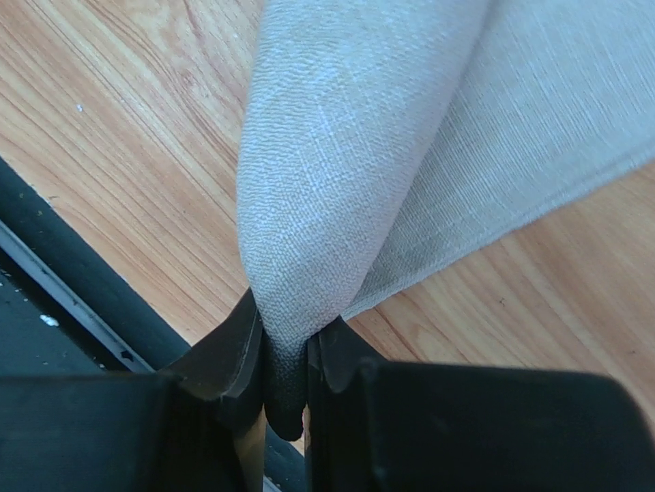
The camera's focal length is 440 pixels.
**What distance separates the napkin @ 366,133 from the camera? Roughly is fine.**
0.10 metres

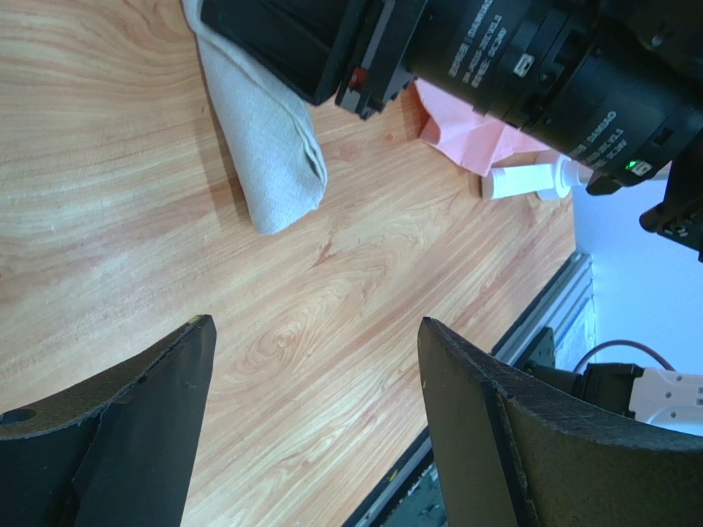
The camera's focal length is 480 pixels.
**What distance separates the surface at 568,288 from the camera? Roughly is fine.**
0.72 metres

